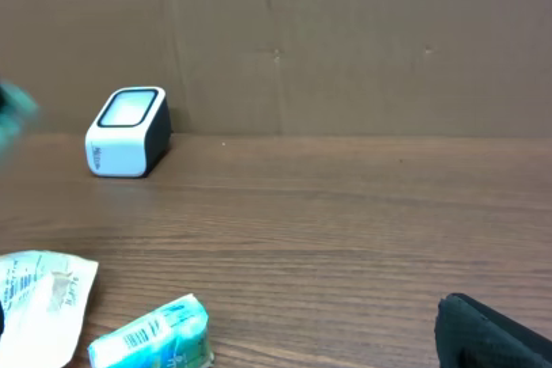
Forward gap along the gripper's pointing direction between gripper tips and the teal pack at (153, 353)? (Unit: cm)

12.1 cm

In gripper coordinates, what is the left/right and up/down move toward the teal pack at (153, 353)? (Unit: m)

Left 0.045 m, then down 0.152 m

